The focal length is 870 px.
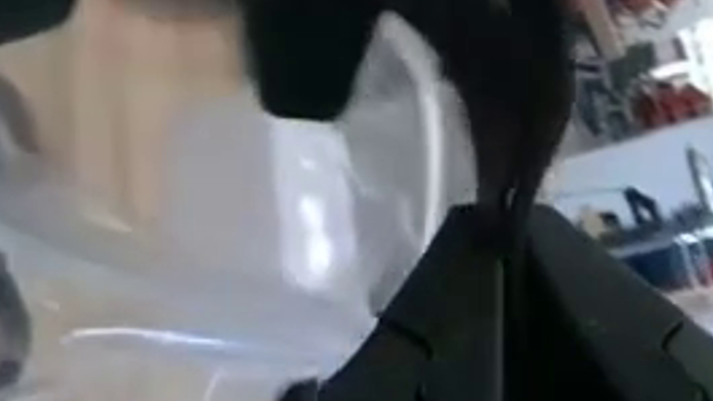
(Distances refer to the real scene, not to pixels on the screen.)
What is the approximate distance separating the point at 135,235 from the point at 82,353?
0.079 m

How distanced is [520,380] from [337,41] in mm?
54

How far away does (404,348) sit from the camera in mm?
71

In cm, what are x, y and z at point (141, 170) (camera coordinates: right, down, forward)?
(-12.2, -1.8, 51.3)

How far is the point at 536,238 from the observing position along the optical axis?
0.093 meters

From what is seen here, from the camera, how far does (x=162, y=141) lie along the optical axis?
1.757ft

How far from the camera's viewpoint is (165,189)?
0.525 metres

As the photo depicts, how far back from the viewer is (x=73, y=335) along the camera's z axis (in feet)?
1.419

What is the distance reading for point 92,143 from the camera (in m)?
0.481

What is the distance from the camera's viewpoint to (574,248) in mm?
90

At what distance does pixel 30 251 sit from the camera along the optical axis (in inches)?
16.43

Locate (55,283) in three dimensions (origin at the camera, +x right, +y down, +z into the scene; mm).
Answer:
(-140, 38, 428)

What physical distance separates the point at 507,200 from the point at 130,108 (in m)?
0.444

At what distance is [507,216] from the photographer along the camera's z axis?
99 millimetres

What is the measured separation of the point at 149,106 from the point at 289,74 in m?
0.430

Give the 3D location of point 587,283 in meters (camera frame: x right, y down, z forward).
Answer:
(0.022, 0.008, 0.082)
